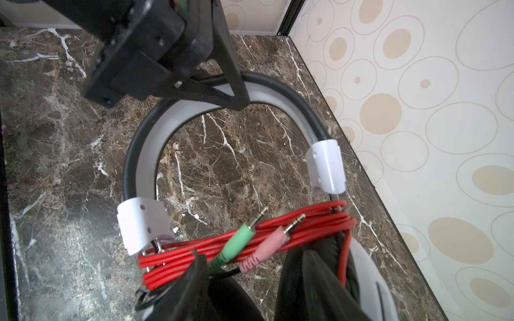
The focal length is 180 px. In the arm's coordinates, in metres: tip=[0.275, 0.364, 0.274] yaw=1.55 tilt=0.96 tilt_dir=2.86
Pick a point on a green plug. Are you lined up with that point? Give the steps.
Green plug: pixel (239, 241)
Where the gripper would land if lowered vertically: (246, 259)
Offset right in the picture ≈ -0.005 m
Offset up in the picture ≈ 0.009 m
Picture right, in the arm's axes = (cos(yaw), sin(yaw)) = (cos(1.55), sin(1.55)) = (0.021, 1.000)
Picture up, in the arm's axes = (-sin(yaw), cos(yaw)) = (-1.000, 0.021)
Move = offset right · picture right + offset up · picture up = -0.005 · (0.021, 1.000) + 0.009 · (-1.000, 0.021) = (-0.009, -0.005) m
New position = tip + move = (0.275, 0.364) + (-0.009, -0.005) = (0.266, 0.359) m
Length of the move = √((-0.009)² + (-0.005)²) = 0.010 m
Lined up (within 0.02 m)? 0.010 < 0.02, so yes
